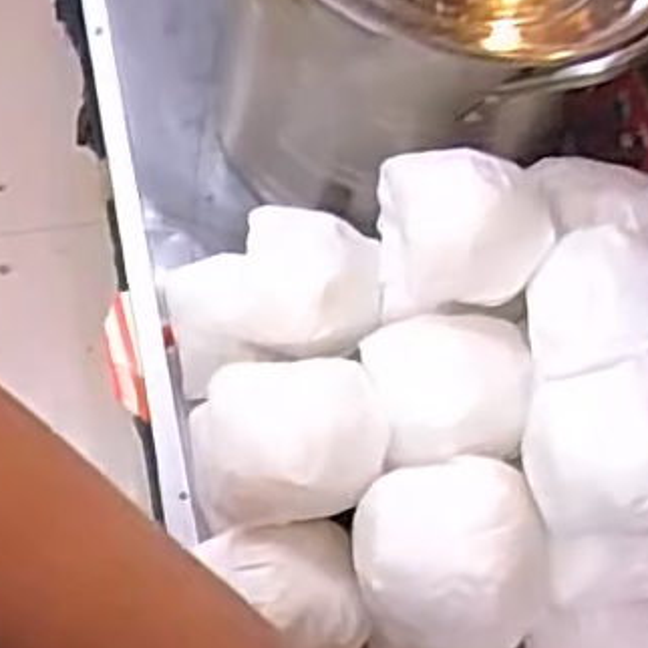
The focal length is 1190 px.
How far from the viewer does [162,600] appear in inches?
16.65

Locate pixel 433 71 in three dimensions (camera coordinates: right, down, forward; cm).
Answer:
(5.1, -11.8, 55.4)

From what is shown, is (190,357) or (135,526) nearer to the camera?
(135,526)

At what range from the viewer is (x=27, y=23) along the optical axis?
160.6 centimetres

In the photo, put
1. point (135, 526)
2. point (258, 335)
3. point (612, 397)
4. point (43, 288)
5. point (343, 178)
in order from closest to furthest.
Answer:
point (135, 526), point (612, 397), point (258, 335), point (343, 178), point (43, 288)

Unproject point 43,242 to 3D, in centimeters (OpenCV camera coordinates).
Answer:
(-36.7, -10.6, 154.0)

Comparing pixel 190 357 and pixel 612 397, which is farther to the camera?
pixel 190 357

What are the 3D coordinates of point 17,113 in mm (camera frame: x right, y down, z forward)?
(-420, -288, 1608)

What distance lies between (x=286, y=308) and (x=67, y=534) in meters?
0.196

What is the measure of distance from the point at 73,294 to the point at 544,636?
1.089 m

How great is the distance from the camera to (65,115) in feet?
5.135

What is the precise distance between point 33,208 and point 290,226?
1.081 metres

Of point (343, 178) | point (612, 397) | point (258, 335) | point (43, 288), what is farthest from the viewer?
point (43, 288)

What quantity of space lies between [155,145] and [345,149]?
12.7 cm

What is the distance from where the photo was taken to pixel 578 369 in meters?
0.524

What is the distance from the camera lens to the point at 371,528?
0.522 meters

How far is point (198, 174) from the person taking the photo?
687mm

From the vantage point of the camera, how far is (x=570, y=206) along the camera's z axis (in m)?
0.570

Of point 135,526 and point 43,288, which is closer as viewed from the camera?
point 135,526

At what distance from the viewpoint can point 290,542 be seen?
0.538 meters

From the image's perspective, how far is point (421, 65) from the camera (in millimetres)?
556

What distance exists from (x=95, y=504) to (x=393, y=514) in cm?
16.1

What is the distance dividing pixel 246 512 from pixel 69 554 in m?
0.135
